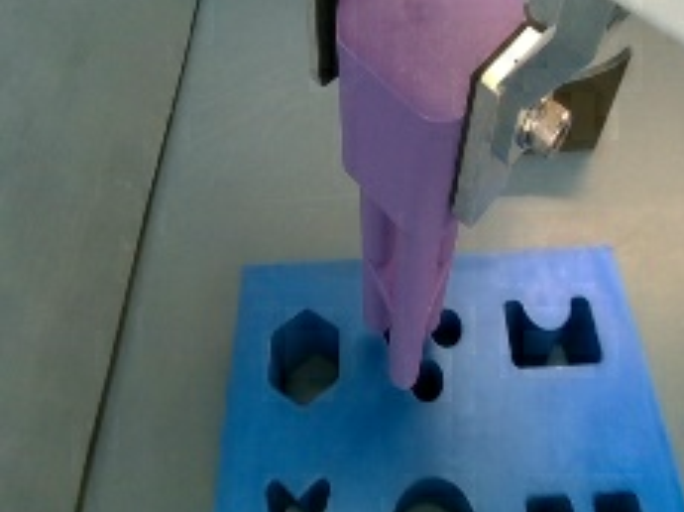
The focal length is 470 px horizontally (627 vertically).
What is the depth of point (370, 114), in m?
0.15
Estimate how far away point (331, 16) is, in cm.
14.6
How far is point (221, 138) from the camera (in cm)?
40.4
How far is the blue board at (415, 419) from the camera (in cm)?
24.6
